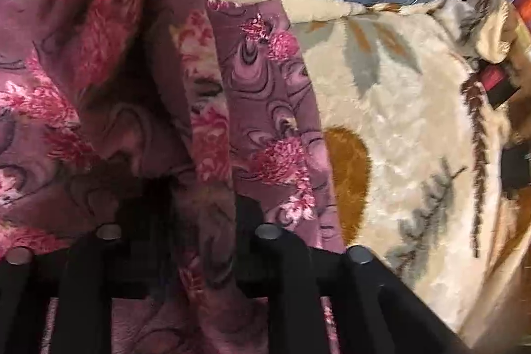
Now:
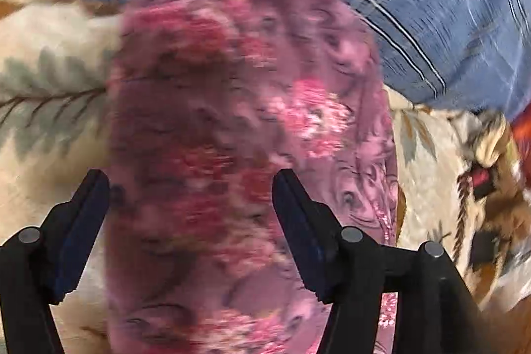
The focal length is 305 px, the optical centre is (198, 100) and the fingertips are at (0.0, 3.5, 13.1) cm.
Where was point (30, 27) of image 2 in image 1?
out of view
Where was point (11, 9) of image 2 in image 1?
out of view
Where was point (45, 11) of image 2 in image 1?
out of view
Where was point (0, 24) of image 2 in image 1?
out of view
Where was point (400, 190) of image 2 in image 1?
[353, 139]
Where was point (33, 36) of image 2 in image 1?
out of view
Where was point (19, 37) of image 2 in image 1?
out of view
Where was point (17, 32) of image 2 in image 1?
out of view
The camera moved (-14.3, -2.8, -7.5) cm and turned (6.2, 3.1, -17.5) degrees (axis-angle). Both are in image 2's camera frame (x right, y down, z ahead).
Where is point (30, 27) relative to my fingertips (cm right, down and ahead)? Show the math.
Same point in image 1: out of view, so can't triangulate
Estimated depth ≈ 16.8 cm
Right of the camera ≈ -10.7 cm
Down from the camera ≈ -4.6 cm
From the fingertips = (right, down, depth) − fingertips = (-10.7, -4.6, 16.8) − (0.0, 3.5, 13.1) = (-10.7, -8.1, 3.7) cm
Would the fingertips close on that exact spot? no
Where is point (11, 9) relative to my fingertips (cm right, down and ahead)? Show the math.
Same point in image 1: out of view, so can't triangulate
Estimated depth ≈ 16.6 cm
Right of the camera ≈ -12.3 cm
Down from the camera ≈ -5.9 cm
From the fingertips = (right, down, depth) − fingertips = (-12.3, -5.9, 16.6) − (0.0, 3.5, 13.1) = (-12.3, -9.4, 3.5) cm
Would the fingertips close on that exact spot? no
